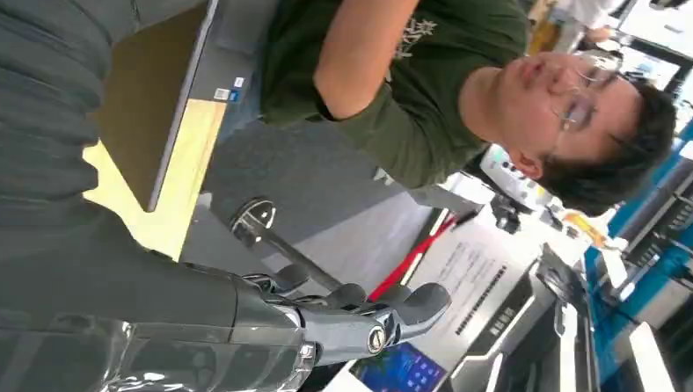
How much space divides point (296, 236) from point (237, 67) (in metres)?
2.56

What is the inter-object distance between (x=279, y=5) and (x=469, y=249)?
22.598 ft

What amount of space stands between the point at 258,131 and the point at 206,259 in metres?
0.73

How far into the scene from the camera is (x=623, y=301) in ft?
12.40

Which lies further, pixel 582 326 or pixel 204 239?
pixel 582 326

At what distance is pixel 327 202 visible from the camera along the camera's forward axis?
3.21 metres

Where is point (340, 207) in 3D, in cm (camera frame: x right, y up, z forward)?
(-5.1, -11.1, 351.3)

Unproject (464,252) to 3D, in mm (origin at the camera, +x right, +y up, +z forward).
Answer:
(2192, -1053, 6963)

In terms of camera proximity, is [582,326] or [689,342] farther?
[582,326]

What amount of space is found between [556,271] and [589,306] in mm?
638

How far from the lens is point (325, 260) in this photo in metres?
3.92

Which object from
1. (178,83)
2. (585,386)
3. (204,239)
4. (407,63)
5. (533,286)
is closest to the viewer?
(178,83)

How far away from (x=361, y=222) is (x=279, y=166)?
6.836ft

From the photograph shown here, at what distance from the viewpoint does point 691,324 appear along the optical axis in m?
2.73

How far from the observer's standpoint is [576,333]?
4.17 meters

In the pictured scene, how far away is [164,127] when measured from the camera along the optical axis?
237 mm

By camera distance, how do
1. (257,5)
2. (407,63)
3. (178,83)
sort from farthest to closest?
(407,63) > (257,5) > (178,83)

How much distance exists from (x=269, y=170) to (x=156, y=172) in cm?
204.9

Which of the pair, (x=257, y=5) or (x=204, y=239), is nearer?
(x=257, y=5)

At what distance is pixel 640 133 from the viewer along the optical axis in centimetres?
46.6

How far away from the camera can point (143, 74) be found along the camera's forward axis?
0.824 feet

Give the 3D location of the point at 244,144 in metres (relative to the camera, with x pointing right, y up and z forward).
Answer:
(-0.521, 0.262, 1.951)

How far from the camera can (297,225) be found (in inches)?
117.01
